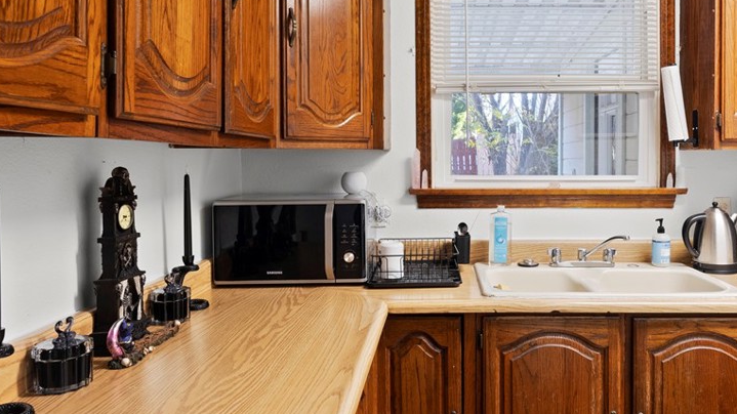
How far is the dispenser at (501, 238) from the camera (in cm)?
234.0
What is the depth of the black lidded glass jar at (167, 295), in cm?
155.2
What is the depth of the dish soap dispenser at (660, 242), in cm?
221.0
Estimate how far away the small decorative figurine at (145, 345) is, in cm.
133.8
